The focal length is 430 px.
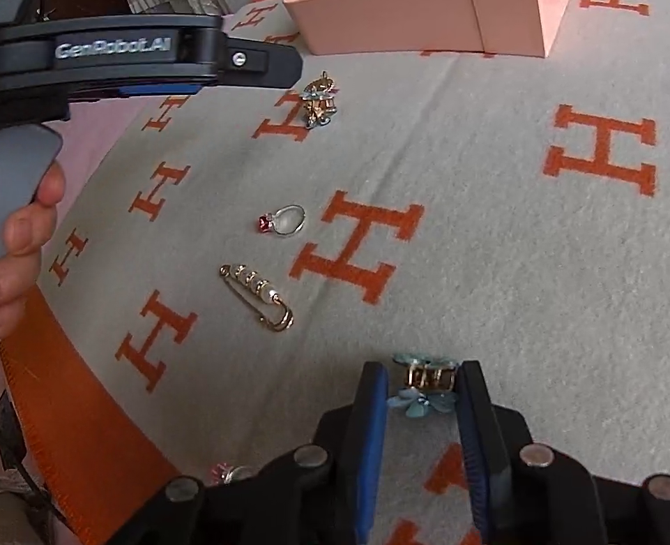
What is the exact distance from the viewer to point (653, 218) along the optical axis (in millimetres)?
118

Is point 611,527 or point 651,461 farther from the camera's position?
point 651,461

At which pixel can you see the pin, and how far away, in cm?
(257,287), 18.0 cm

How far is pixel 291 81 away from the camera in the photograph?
0.171 meters

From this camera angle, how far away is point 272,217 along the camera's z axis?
20.0cm

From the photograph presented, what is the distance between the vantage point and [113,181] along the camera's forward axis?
12.79 inches

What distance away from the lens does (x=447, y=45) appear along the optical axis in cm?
21.2

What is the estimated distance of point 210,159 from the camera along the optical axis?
0.851ft

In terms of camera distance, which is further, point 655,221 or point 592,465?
point 655,221

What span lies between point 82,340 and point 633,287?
287mm

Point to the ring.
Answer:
(287, 220)

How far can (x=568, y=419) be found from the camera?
0.343ft

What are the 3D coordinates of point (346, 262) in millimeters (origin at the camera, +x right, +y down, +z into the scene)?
(4, -4, 169)

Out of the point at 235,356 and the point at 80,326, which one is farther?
the point at 80,326

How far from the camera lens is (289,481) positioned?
74mm

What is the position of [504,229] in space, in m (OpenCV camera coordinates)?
(0.061, -0.015, 0.144)

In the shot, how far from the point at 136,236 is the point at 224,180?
7.4 cm

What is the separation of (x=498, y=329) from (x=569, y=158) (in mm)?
78

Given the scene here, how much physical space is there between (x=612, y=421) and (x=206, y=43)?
0.166m

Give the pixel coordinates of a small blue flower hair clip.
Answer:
(424, 384)
